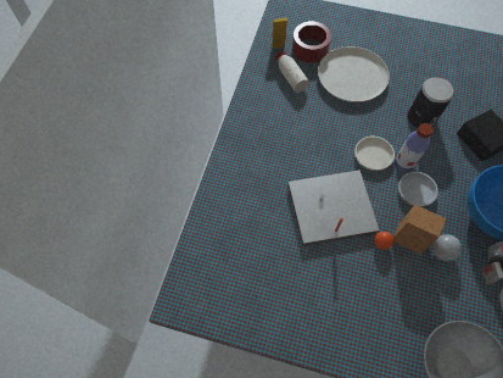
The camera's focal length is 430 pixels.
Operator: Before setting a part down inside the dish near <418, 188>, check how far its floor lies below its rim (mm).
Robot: 13
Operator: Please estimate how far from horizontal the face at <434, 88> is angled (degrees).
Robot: 0
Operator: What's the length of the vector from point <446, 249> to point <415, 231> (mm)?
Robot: 85
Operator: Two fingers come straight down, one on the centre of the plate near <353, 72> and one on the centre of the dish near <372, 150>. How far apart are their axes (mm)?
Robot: 245
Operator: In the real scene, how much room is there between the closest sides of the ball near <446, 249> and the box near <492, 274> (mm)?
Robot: 62
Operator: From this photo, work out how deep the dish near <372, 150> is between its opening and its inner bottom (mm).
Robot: 13
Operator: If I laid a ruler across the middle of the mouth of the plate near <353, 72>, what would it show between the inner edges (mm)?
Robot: 183
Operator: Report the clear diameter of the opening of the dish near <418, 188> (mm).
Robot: 83
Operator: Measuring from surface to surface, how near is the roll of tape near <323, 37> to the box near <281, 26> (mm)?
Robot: 20
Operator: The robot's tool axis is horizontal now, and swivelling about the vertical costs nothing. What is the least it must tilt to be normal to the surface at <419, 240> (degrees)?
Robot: 0
